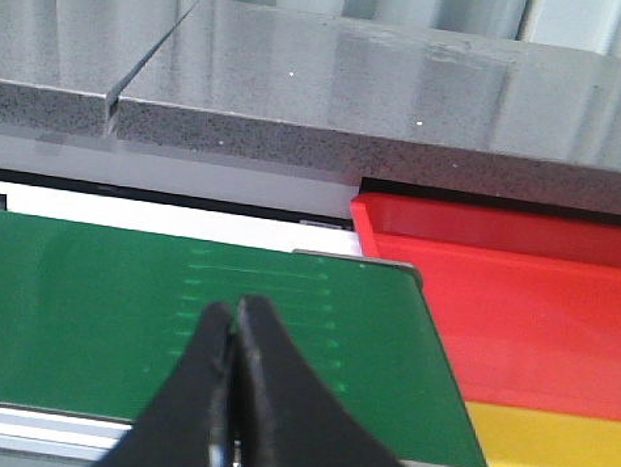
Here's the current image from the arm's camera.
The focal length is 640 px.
the yellow tray near (x=575, y=451) distance (gripper tips): 31 cm.
L/R of the belt near (x=79, y=294) w.r.t. gripper: Left.
forward distance from fingertips along the approach axis to the belt near (x=79, y=294): 18 cm.
